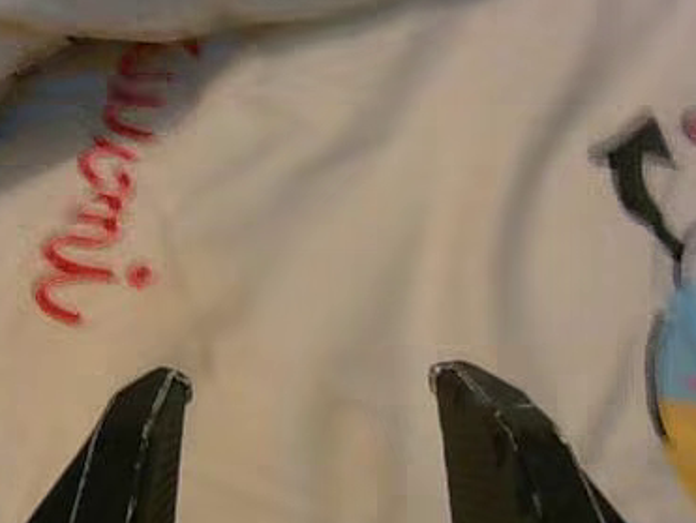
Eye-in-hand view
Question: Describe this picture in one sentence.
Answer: Two dark gripper jaws are open over wrinkled pale fabric that has red cursive writing on the left and part of a colorful design with a dark arrow-like shape on the right.

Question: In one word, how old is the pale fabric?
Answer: Unknown

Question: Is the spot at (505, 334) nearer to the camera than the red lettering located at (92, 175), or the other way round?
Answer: the spot at (505, 334)

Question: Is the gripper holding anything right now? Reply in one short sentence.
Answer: No, there is nothing between its open jaws.

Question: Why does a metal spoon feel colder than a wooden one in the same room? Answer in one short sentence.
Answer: Metal conducts heat away from your hand faster than wood does.

